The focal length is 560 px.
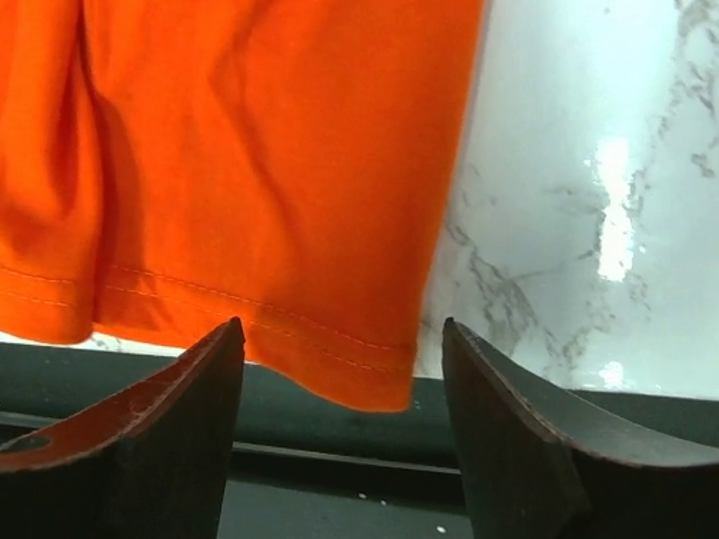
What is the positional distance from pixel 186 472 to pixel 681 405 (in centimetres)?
12.1

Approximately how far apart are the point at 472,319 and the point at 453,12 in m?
0.078

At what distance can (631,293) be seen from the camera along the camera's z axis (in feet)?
0.457

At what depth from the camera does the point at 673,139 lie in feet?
0.424

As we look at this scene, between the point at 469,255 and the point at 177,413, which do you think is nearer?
the point at 177,413

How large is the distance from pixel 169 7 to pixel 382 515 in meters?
0.159

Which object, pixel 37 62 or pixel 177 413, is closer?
pixel 177 413

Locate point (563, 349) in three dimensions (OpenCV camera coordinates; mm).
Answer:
(53, 21, 147)

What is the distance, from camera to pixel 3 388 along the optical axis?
0.207 metres

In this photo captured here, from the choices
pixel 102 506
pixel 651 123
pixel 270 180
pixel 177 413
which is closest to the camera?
pixel 102 506

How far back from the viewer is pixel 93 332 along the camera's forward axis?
0.589ft

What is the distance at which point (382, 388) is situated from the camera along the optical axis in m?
0.160

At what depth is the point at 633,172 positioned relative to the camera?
0.133 metres

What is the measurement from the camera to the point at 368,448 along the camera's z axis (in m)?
0.172

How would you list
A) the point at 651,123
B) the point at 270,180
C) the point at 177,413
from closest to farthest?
1. the point at 177,413
2. the point at 651,123
3. the point at 270,180

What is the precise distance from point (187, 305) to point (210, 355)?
0.058 metres

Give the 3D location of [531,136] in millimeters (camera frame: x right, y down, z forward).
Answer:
(42, -33, 137)

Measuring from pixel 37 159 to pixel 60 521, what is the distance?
0.441 ft

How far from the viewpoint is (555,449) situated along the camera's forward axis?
7.2 centimetres

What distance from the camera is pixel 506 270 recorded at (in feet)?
0.479

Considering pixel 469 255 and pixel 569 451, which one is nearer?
pixel 569 451

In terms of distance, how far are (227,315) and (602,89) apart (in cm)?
11.7

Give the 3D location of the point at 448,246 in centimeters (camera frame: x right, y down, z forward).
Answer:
(2.3, -0.6, 14.9)
